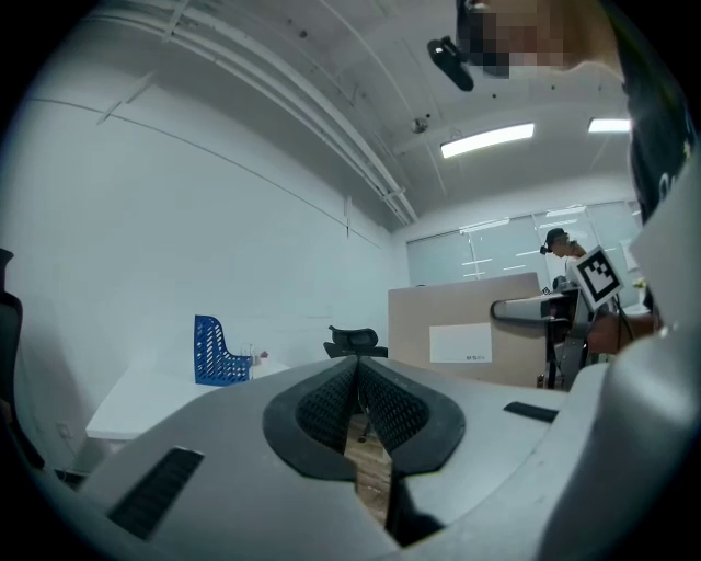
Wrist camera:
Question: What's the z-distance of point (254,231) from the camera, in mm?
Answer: 1064 mm

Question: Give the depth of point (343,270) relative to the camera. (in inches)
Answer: 72.0 in

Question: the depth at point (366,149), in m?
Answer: 1.478 m

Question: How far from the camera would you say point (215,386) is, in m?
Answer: 0.506 m

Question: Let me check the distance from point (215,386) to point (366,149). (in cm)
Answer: 219.4 cm

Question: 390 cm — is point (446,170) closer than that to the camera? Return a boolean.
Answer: true

